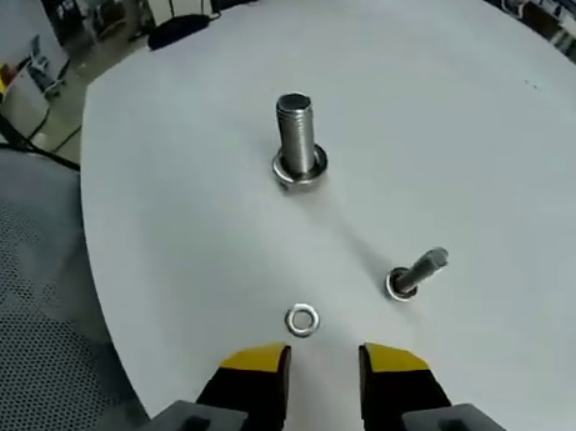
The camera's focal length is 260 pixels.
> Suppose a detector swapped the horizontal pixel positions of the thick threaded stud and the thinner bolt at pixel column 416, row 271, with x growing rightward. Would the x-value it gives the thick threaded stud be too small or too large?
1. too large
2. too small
1
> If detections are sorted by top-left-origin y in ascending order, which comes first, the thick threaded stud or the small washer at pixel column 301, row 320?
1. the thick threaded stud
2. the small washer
1
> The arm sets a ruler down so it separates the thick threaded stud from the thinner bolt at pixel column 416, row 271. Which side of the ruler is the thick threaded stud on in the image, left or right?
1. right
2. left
2
